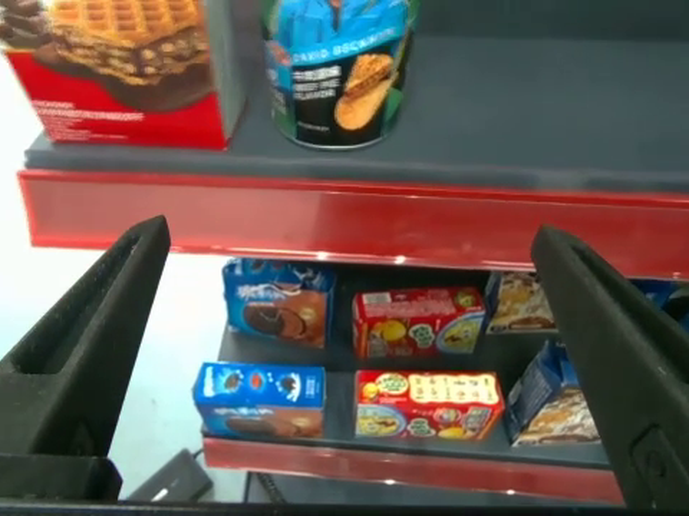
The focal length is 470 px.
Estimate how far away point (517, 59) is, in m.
0.276
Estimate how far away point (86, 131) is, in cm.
22.4
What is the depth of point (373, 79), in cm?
20.0
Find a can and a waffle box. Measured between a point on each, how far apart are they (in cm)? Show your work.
Can: pixel (336, 40), depth ≈ 18.6 cm
Waffle box: pixel (122, 63), depth ≈ 19.6 cm
Offset in the image plane ≈ 8.9 cm
Depth offset = 19.6 - 18.6 = 1.0 cm
Straight-line distance = √(offset in the image plane² + depth offset²) = √(8.9² + 1.0²) = 9.0 cm
